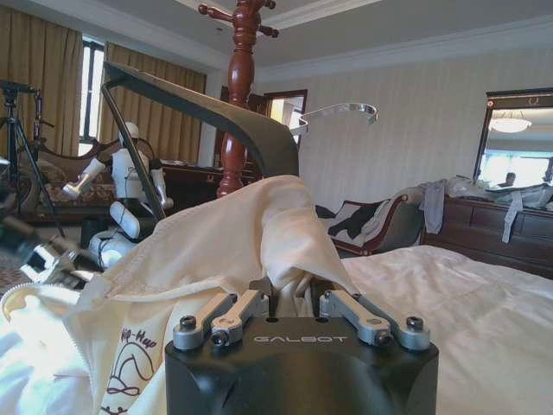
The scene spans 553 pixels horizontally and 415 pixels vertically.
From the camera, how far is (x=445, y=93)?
346.7cm

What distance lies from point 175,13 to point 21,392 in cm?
421.2

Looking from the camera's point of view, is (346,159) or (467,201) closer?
(467,201)

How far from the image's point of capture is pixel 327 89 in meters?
4.579

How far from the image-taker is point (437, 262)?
4.594 feet

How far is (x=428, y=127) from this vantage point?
3.587 metres

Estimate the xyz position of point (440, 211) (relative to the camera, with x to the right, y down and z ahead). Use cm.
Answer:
(148.7, 1.3, 299.6)

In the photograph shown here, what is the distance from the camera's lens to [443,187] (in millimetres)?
3039

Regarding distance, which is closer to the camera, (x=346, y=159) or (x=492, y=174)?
(x=492, y=174)

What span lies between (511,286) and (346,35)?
3.389m

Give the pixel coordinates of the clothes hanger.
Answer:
(216, 108)

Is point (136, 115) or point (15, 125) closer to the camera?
point (15, 125)

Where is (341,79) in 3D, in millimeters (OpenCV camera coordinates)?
(897, -1708, 4402)

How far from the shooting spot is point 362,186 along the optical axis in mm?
4156

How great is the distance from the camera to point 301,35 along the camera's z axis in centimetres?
392.4

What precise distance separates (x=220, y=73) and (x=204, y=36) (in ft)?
2.510

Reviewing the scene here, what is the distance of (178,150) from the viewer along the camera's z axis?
5.405 metres

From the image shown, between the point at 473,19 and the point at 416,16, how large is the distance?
0.490 metres
